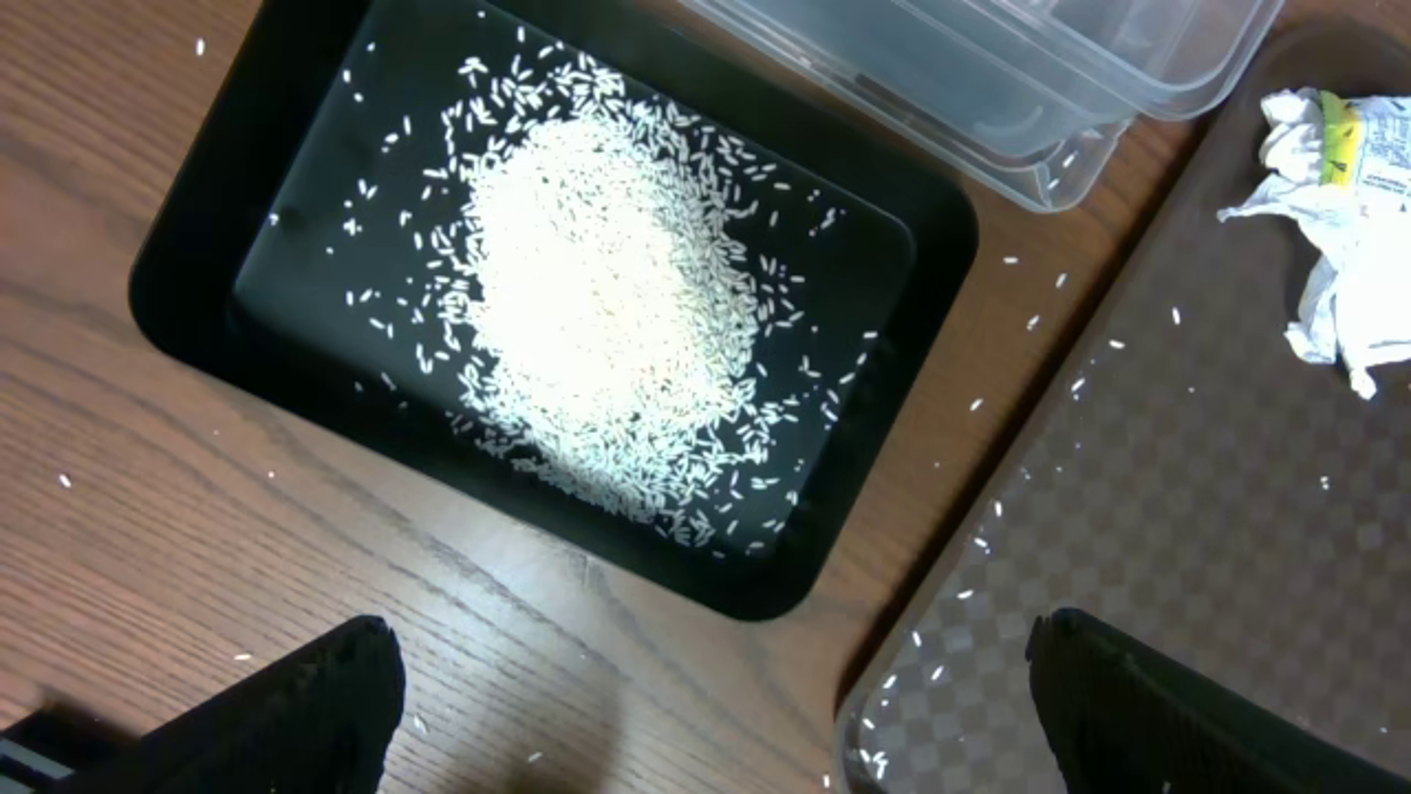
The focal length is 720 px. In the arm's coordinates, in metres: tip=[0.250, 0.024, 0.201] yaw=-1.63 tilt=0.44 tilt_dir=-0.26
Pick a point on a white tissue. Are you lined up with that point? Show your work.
White tissue: pixel (1354, 221)
Where the gripper would land: (662, 468)
Offset right in the image ≈ 0.278 m
Offset up in the image ≈ 0.106 m
Image right, in the arm's axes = (cos(yaw), sin(yaw)) = (cos(-1.63), sin(-1.63)) = (-0.059, -0.998)
Image up, in the arm's axes = (-sin(yaw), cos(yaw)) = (0.998, -0.059)
Move = offset right × image right + offset up × image up = 0.278 × (-0.059, -0.998) + 0.106 × (0.998, -0.059) = (0.089, -0.284) m
New position = tip + move = (0.250, 0.024) + (0.089, -0.284) = (0.339, -0.260) m
Length of the move = √(0.089² + (-0.284)²) = 0.298 m
Lined up (within 0.02 m)? 0.298 ≥ 0.02, so no
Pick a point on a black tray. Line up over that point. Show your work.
Black tray: pixel (243, 309)
Where the gripper would land: (662, 468)
Offset right in the image ≈ -0.170 m
Offset up in the image ≈ 0.064 m
Image right, in the arm's axes = (cos(yaw), sin(yaw)) = (cos(-1.63), sin(-1.63)) = (-0.059, -0.998)
Image up, in the arm's axes = (-sin(yaw), cos(yaw)) = (0.998, -0.059)
Move = offset right × image right + offset up × image up = -0.170 × (-0.059, -0.998) + 0.064 × (0.998, -0.059) = (0.074, 0.166) m
New position = tip + move = (0.250, 0.024) + (0.074, 0.166) = (0.324, 0.190) m
Length of the move = √(0.074² + 0.166²) = 0.182 m
Lined up already (within 0.02 m)? 0.182 ≥ 0.02, so no
